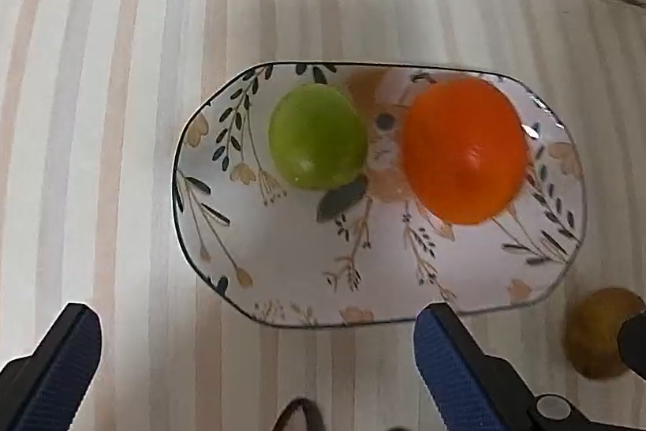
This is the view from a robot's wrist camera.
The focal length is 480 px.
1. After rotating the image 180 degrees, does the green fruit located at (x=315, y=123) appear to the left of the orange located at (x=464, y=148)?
no
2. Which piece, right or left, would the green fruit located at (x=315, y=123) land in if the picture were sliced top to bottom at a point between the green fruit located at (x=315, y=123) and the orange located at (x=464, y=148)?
left
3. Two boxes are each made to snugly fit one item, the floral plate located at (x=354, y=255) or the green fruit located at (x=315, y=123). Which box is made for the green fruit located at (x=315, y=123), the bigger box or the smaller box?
the smaller box
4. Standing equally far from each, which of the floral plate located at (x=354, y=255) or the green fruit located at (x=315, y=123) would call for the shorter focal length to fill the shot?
the floral plate
